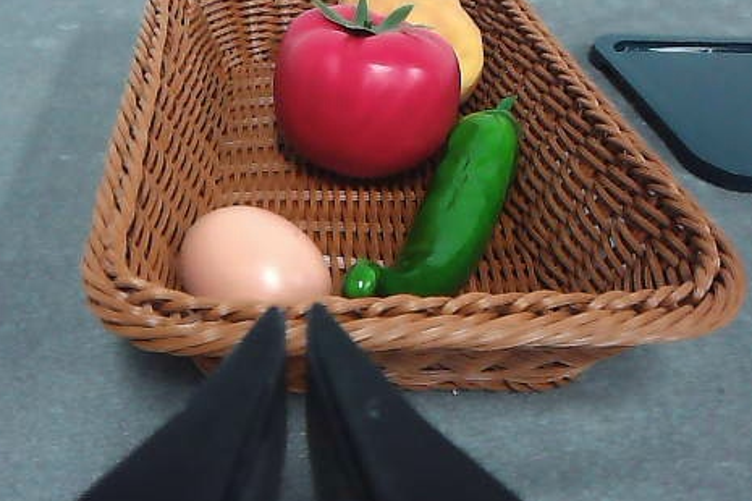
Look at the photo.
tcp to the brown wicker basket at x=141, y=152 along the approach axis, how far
Still 141 mm.
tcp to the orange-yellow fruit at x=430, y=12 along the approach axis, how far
Still 256 mm.
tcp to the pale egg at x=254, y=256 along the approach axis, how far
Still 114 mm.
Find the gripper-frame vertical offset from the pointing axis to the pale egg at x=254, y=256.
The up/down move of the end effector in its own frame that lines it up with the pale egg at x=254, y=256 is 49 mm down.
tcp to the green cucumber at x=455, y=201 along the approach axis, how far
Still 158 mm.
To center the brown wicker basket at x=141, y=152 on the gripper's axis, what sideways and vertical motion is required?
Move 57 mm to the left and 21 mm down.
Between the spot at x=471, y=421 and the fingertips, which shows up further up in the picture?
In the picture, the fingertips appear further up.
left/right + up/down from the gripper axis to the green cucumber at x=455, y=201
The alignment correction needed for the green cucumber at x=455, y=201 in gripper coordinates is 61 mm to the right and 48 mm down.
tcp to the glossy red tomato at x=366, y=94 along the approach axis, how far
Still 190 mm.
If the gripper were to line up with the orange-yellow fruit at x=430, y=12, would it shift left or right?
Easy: right.
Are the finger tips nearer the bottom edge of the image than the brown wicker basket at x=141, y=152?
Yes.
